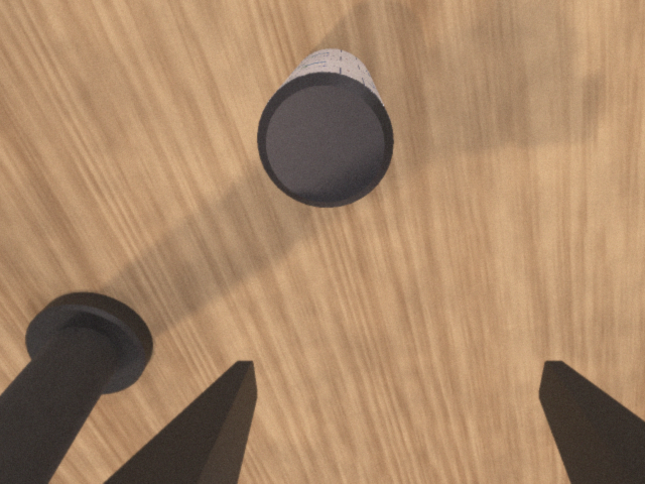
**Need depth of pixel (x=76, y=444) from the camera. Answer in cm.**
44.7

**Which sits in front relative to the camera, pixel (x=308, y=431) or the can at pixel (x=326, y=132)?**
can at pixel (x=326, y=132)

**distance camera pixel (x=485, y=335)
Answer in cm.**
37.5

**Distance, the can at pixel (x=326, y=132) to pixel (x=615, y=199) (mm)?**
257

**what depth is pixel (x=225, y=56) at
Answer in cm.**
28.8

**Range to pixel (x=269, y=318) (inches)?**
14.8

